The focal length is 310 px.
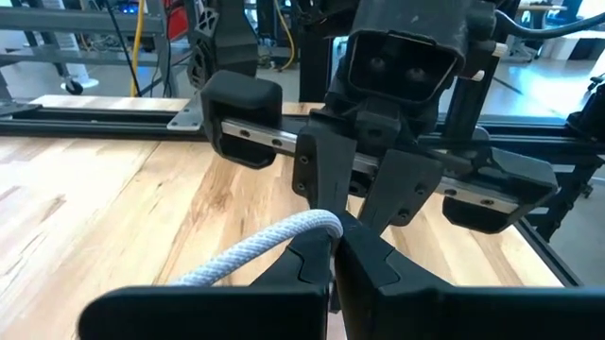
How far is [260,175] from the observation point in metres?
0.440

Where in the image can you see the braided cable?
(298,231)

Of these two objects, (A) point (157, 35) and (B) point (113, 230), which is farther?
(A) point (157, 35)

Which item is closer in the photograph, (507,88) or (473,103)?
(473,103)

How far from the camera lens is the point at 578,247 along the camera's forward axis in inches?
49.29

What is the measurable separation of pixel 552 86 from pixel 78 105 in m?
3.955

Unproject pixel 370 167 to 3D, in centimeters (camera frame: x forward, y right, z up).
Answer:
(18.8, 4.0, 0.3)

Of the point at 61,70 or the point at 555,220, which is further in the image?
the point at 61,70

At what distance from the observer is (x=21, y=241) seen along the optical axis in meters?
0.305

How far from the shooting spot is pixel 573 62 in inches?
154.96

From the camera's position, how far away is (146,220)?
0.347m

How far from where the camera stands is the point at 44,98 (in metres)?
0.592

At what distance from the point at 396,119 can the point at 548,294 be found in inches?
6.06

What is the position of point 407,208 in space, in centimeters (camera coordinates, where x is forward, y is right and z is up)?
(18.3, 6.1, -2.2)

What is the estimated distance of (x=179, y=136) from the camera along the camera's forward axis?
489 millimetres

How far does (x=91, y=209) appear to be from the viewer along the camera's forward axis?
13.97 inches

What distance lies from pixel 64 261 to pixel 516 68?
4594mm

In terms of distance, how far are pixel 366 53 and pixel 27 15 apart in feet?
8.314
